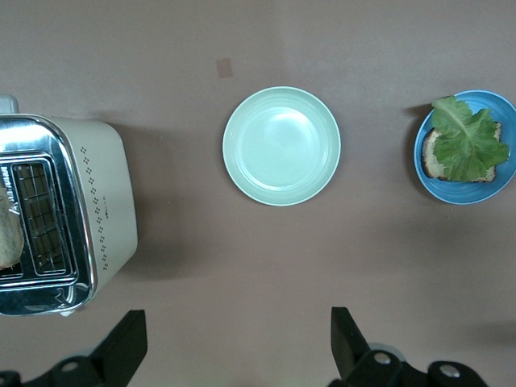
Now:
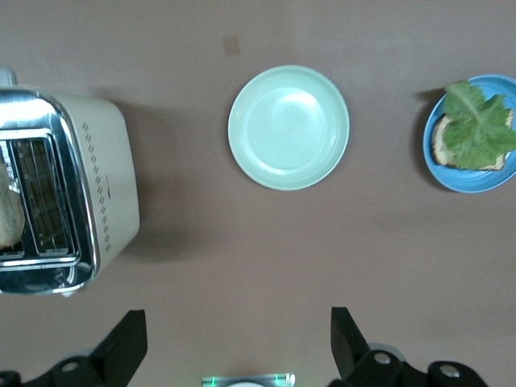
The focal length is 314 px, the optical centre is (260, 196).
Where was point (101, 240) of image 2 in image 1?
[99, 260]
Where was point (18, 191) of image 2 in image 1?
[17, 213]
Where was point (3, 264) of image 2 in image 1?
[2, 285]
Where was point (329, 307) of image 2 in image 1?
[328, 322]
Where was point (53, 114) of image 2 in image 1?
[53, 138]
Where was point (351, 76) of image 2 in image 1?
[341, 95]
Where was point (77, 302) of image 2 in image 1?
[76, 322]
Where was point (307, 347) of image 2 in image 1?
[307, 363]
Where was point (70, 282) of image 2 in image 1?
[69, 302]
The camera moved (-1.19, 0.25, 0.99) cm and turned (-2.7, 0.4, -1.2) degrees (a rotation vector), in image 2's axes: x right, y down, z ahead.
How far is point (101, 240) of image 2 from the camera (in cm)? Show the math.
In image 1: (99, 260)
Lens distortion: small
With the camera's turn undone = (99, 260) rotated by (2.7, -0.4, 1.2) degrees = (96, 242)
Shift in x = 96 − 101 = -5 px, too small to triangulate
Depth by eye ≈ 39.8 cm
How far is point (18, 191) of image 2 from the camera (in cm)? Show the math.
In image 1: (17, 213)
Lens distortion: small
With the camera's turn undone = (17, 213) rotated by (2.7, -0.4, 1.2) degrees = (14, 193)
Shift in x = 14 − 18 = -4 px, too small to triangulate
Depth by eye ≈ 35.8 cm
